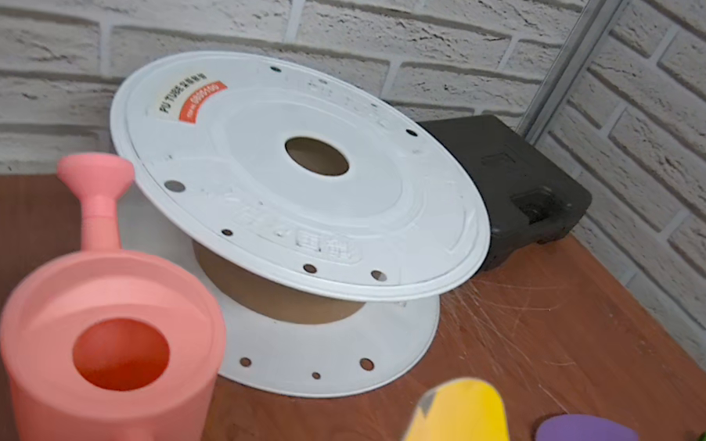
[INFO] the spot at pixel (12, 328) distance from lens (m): 0.211
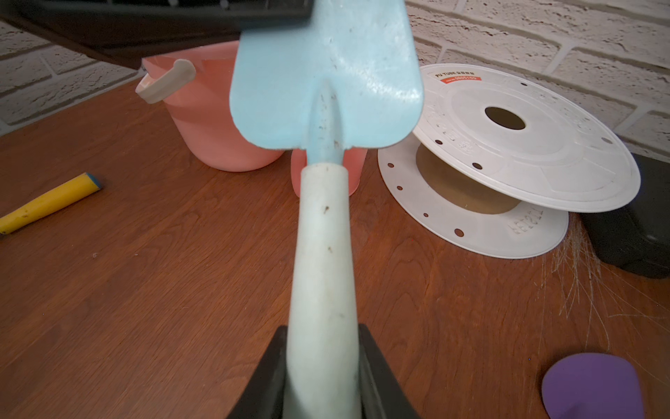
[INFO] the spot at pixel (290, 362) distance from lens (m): 0.074
